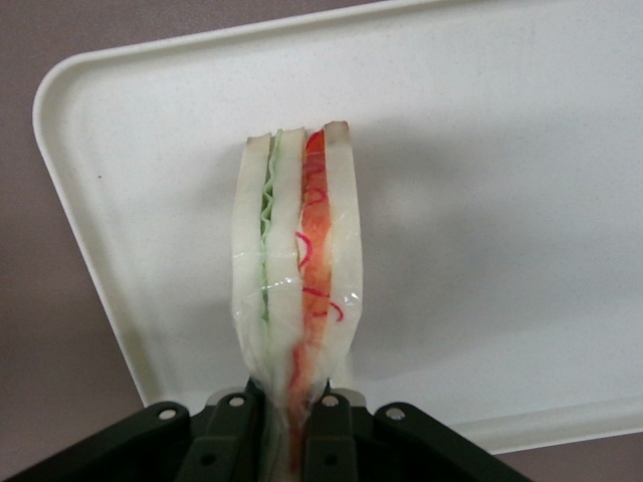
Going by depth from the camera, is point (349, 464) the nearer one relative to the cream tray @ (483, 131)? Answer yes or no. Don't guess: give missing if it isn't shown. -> yes
